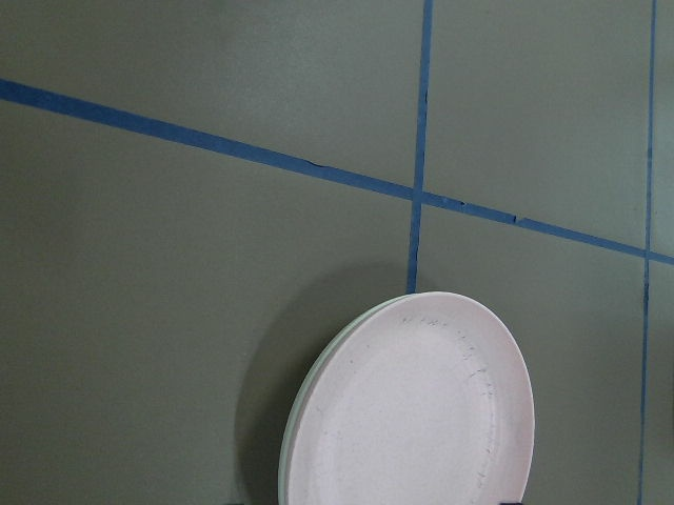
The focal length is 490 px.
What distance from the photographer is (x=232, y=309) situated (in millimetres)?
304

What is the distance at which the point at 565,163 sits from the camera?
1.679 feet

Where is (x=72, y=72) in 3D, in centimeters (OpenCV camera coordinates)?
(-14.0, -9.7, 25.8)

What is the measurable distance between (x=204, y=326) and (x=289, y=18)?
0.213 meters

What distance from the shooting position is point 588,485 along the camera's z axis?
522 mm

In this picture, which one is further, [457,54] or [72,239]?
[457,54]

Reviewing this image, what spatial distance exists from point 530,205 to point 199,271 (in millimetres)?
331

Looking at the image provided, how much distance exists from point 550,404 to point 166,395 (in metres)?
0.378

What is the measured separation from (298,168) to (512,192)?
0.230m

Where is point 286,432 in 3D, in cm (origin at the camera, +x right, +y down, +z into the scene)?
(-3.0, 10.7, 29.5)

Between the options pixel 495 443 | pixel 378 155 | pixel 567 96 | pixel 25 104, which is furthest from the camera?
pixel 567 96

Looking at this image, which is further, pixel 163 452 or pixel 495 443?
pixel 495 443

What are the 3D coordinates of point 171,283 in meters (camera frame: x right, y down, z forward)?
(-0.096, 0.016, 0.284)

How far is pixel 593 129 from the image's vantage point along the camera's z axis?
54.5 centimetres

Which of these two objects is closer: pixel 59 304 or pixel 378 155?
pixel 59 304

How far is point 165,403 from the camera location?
280mm

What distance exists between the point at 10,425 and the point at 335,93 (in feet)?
0.918

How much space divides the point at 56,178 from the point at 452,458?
0.338 m

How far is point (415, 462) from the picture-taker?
14.50 inches

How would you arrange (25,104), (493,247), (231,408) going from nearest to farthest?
(25,104) < (231,408) < (493,247)

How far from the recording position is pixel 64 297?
0.254 meters

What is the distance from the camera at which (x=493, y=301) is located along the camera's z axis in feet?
1.448

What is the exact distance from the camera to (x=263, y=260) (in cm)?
31.6
